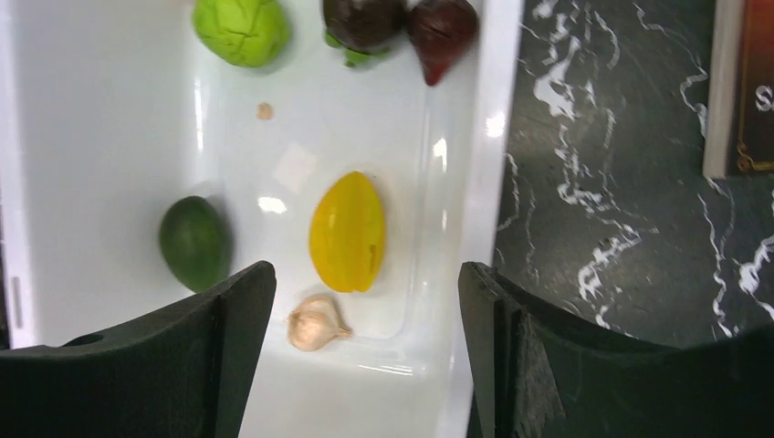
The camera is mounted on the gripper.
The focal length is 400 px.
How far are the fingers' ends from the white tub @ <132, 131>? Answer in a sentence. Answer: The fingertips are 288 millimeters from the white tub.
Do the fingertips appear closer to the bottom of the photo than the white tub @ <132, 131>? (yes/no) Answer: Yes.
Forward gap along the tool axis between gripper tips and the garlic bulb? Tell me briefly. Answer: About 63 millimeters, forward only.
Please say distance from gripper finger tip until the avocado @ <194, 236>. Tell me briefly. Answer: Around 247 millimeters, I'd say.
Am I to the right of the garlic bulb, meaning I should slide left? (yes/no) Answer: yes
